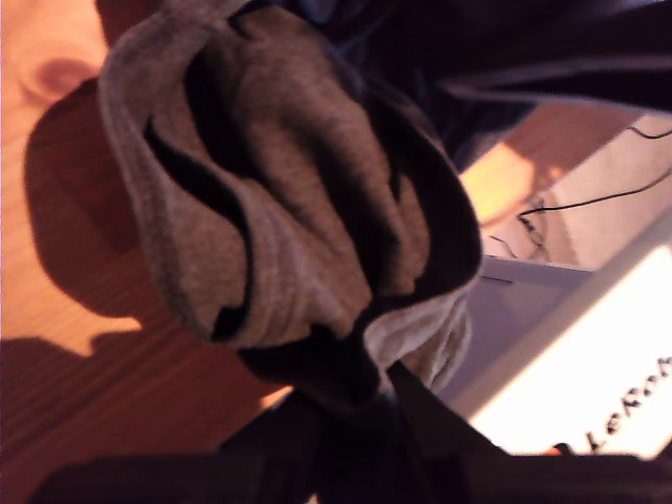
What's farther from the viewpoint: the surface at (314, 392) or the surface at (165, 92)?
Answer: surface at (165, 92)
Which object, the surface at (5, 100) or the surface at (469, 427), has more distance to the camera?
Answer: surface at (5, 100)
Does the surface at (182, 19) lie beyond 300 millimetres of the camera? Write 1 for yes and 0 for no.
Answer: 0
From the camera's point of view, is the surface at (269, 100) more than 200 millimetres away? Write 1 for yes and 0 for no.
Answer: 0
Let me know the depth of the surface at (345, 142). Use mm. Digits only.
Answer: 140
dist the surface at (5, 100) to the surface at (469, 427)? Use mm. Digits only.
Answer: 165
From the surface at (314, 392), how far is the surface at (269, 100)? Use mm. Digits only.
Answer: 86
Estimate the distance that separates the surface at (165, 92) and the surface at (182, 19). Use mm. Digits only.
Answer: 26
